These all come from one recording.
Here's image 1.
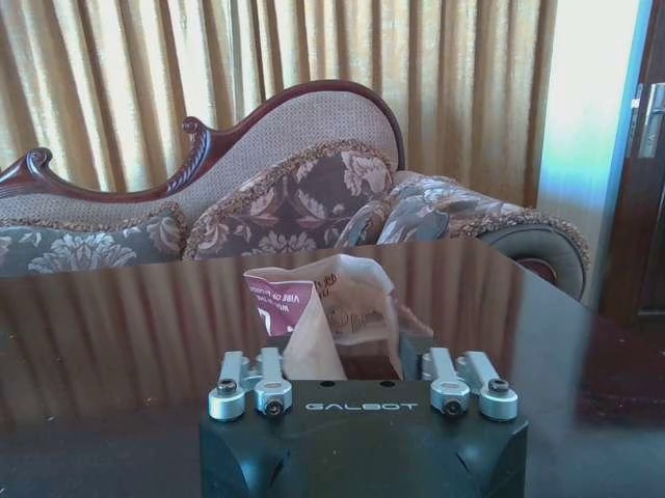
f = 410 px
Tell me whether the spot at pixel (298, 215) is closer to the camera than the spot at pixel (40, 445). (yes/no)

No.

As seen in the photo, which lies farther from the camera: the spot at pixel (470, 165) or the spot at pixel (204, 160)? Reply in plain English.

For the spot at pixel (470, 165) versus the spot at pixel (204, 160), the deeper object is the spot at pixel (470, 165).

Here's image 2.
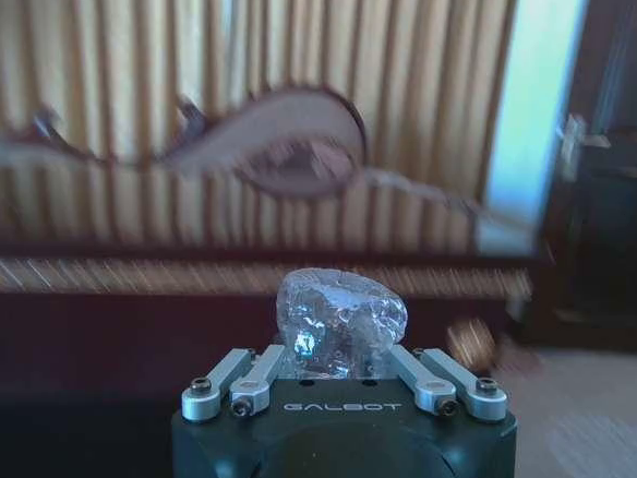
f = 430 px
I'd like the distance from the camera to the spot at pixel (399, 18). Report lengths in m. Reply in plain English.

The spot at pixel (399, 18) appears at a camera distance of 2.41 metres.

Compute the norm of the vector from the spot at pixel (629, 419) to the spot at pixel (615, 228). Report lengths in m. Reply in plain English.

A string stretched from the spot at pixel (629, 419) to the spot at pixel (615, 228) would measure 0.75 metres.

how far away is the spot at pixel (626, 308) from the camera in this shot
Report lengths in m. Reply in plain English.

In camera coordinates, the spot at pixel (626, 308) has a depth of 1.88 metres.

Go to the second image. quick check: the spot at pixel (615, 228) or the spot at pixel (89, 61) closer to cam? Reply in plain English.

Between the spot at pixel (615, 228) and the spot at pixel (89, 61), the one that comes first in depth is the spot at pixel (615, 228).

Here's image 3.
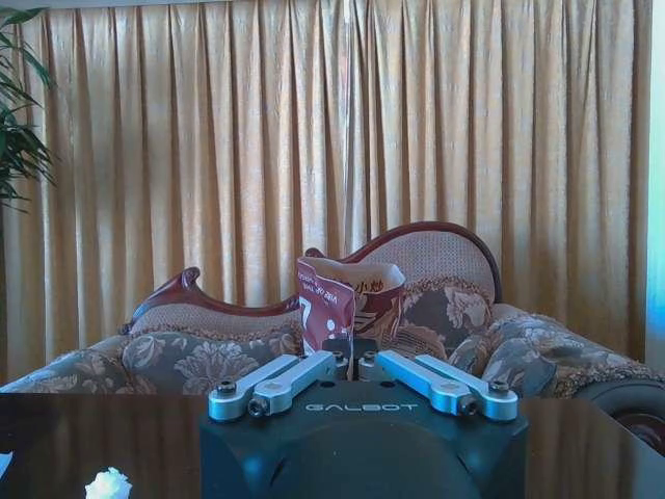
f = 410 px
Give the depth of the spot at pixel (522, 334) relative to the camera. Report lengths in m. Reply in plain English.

The camera sees the spot at pixel (522, 334) at a depth of 1.34 metres.

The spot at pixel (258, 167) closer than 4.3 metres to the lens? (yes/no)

Yes.

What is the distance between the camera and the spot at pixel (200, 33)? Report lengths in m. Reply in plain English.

The distance from the camera to the spot at pixel (200, 33) comes out to 2.30 metres.

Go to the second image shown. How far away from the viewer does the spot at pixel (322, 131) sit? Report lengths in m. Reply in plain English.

The picture puts the spot at pixel (322, 131) at a depth of 1.86 metres.

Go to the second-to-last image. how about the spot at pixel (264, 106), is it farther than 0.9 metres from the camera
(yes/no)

Yes.

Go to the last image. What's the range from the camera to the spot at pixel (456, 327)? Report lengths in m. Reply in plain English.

Seen from the camera, the spot at pixel (456, 327) lies at a depth of 1.48 metres.

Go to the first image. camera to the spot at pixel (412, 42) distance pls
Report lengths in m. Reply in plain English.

From the lens, the spot at pixel (412, 42) is about 2.06 metres away.

